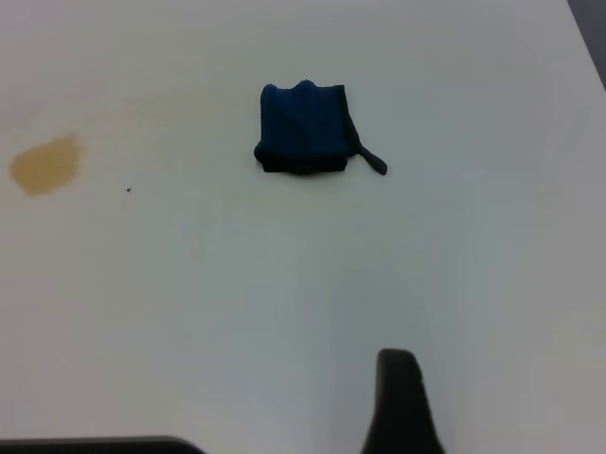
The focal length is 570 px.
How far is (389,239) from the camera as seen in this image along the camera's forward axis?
0.543 metres

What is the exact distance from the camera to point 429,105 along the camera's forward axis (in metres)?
0.632

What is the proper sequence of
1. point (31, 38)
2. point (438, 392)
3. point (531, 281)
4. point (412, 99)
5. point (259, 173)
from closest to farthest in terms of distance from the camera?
point (438, 392) < point (531, 281) < point (259, 173) < point (412, 99) < point (31, 38)

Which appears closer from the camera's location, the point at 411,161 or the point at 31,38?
the point at 411,161

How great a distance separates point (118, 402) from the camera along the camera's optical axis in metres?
0.469

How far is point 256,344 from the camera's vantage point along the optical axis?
492mm

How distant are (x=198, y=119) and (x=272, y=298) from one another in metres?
0.231

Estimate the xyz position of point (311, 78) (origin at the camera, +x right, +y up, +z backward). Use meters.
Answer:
(0.015, 0.174, -0.657)

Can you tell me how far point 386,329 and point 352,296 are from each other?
42 mm

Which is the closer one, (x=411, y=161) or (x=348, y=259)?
(x=348, y=259)

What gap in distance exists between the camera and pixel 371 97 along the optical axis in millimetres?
640

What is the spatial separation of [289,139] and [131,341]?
251mm

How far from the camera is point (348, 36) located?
2.274ft

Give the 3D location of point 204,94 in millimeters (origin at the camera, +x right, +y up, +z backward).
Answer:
(-104, 155, -647)

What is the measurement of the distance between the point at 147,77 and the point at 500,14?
430 mm

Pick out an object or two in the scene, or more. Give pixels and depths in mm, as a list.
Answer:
- stain (46, 166): 597 mm
- rag (305, 130): 595 mm

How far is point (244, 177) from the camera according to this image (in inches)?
23.06

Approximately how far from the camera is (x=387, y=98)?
639mm
